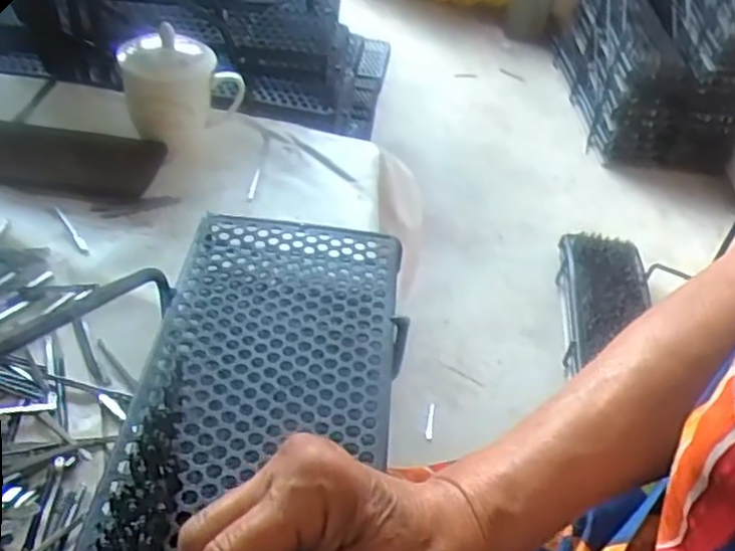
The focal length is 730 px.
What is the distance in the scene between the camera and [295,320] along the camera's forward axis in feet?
1.567

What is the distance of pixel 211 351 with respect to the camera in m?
0.450

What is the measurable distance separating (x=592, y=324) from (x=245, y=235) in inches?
36.54

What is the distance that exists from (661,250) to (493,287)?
0.496 meters

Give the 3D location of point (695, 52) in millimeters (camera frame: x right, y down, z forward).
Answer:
(799, -542, 1786)

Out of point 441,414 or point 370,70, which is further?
point 370,70

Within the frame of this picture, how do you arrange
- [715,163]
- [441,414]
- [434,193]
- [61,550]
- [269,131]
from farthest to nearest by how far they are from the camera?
[715,163], [434,193], [441,414], [269,131], [61,550]

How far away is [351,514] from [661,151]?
5.977 feet

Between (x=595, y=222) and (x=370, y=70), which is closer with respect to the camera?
(x=370, y=70)

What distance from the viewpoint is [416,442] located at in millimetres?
1170

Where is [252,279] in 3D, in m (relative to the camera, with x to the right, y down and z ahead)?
(-0.079, 0.002, 0.502)

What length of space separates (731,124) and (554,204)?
494 mm

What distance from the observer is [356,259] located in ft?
1.731

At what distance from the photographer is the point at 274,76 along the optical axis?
860 mm

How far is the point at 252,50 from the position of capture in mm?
832

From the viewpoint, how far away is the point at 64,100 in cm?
74.6

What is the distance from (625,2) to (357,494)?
2105mm

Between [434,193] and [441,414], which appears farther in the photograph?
[434,193]

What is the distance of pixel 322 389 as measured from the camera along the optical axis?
0.438 m

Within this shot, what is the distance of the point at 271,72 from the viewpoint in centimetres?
85.5

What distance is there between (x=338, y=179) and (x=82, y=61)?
1.146 feet

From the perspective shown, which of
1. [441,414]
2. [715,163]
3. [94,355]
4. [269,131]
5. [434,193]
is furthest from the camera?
[715,163]

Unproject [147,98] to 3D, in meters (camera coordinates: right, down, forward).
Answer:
(-0.201, -0.161, 0.668)
